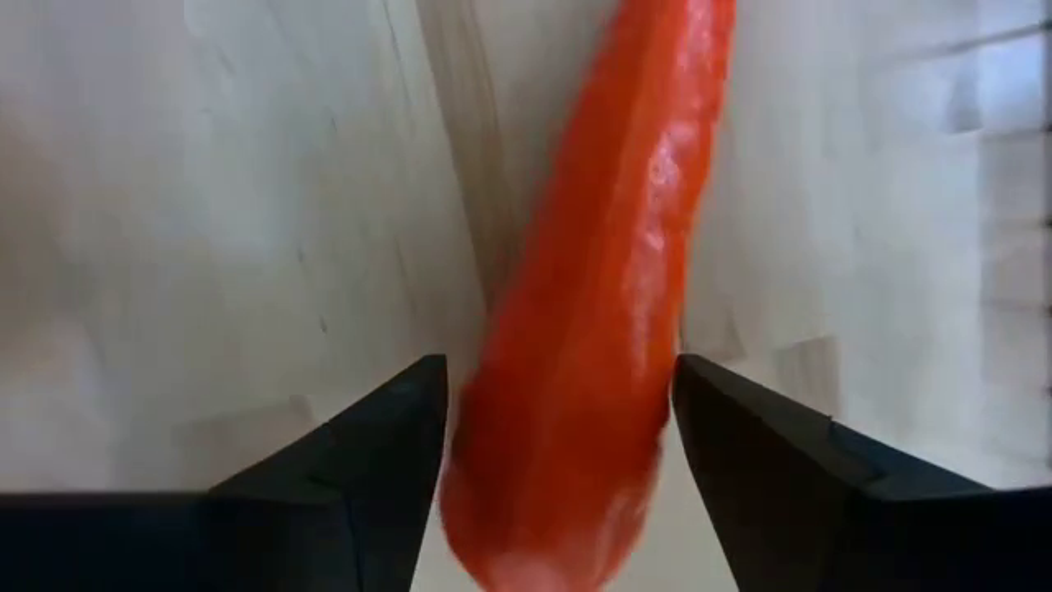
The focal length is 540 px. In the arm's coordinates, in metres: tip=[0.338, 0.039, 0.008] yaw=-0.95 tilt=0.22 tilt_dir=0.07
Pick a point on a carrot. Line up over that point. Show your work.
Carrot: at (564, 402)
Going straight down, the gripper lands at: (576, 385)
Error right in the image ≈ -0.005 m
Error up in the image ≈ 0.001 m
Image right, in the arm's axes = (cos(yaw), sin(yaw)) = (cos(-0.95), sin(-0.95)) = (0.582, -0.813)
Image up, in the arm's axes = (-sin(yaw), cos(yaw)) = (0.813, 0.582)
Move = error right × image right + error up × image up = -0.005 × (0.582, -0.813) + 0.001 × (0.813, 0.582) = (-0.002, 0.005) m
Goal = tip + move = (0.338, 0.039) + (-0.002, 0.005) = (0.336, 0.044) m
Length of the move = √((-0.002)² + 0.005²) = 0.005 m
Lined up to begin with (within 0.02 m)? 0.005 < 0.02, so yes
